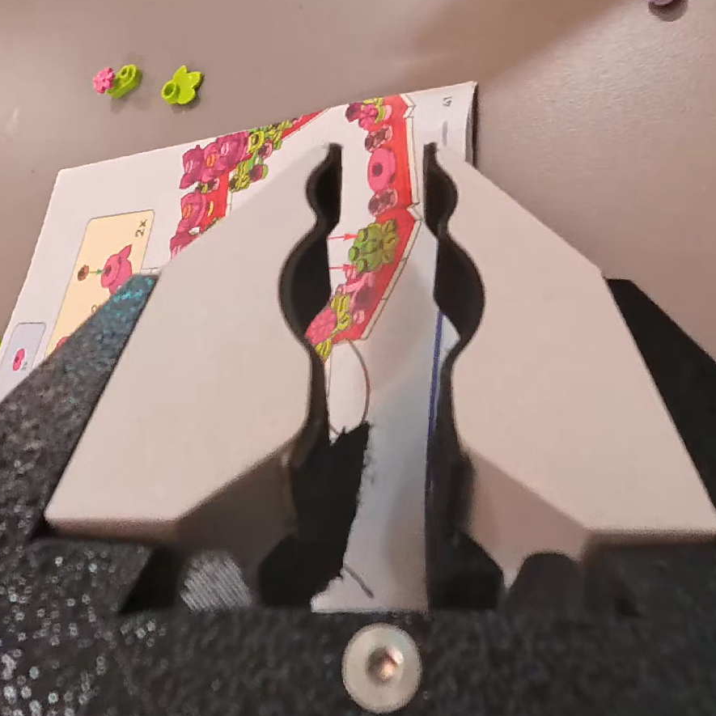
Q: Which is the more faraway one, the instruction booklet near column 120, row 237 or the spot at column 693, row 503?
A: Farther: the instruction booklet near column 120, row 237
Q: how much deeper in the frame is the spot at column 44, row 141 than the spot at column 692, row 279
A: 13cm.
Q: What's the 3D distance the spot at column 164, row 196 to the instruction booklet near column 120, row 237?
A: About 2cm, straight-line.
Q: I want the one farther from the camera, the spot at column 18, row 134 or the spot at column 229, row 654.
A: Farther: the spot at column 18, row 134
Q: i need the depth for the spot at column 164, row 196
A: Close to 21cm.
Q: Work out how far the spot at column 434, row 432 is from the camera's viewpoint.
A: About 14cm.
